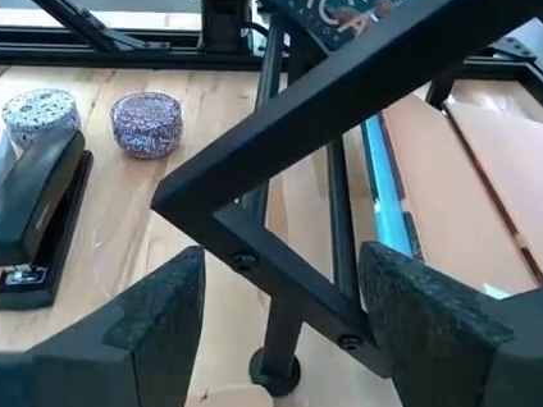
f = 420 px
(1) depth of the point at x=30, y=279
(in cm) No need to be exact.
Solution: Depth: 26 cm.
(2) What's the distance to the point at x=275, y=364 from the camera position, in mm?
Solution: Approximately 219 mm.
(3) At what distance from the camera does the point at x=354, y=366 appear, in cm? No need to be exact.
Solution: 25 cm from the camera.
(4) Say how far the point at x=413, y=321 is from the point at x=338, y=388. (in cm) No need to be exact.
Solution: It's about 18 cm.
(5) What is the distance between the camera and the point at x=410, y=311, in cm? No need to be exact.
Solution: It's roughly 8 cm from the lens.
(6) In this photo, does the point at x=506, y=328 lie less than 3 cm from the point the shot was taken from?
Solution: No.
